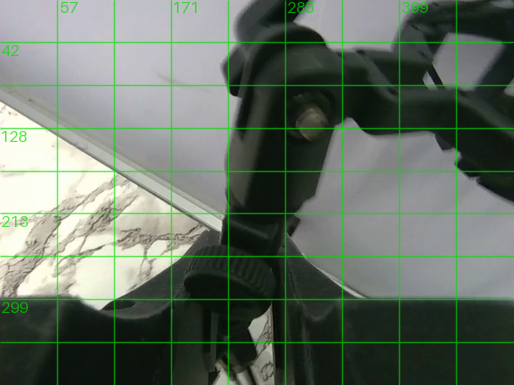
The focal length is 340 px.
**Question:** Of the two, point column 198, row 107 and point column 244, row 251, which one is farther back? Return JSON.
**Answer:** {"value": "point column 198, row 107"}

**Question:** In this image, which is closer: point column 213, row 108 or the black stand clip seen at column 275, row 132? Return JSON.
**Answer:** {"value": "black stand clip seen at column 275, row 132"}

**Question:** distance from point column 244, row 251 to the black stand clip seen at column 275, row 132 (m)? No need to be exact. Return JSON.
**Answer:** {"value_m": 0.04}

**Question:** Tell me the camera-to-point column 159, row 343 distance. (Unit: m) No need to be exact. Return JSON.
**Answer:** {"value_m": 0.06}

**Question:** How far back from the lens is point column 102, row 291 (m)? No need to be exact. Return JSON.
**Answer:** {"value_m": 0.22}

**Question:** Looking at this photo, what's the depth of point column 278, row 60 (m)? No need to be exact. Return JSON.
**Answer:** {"value_m": 0.08}

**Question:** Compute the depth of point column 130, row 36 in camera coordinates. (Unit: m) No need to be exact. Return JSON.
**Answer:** {"value_m": 0.21}

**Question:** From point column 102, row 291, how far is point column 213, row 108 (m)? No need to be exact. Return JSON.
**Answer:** {"value_m": 0.14}

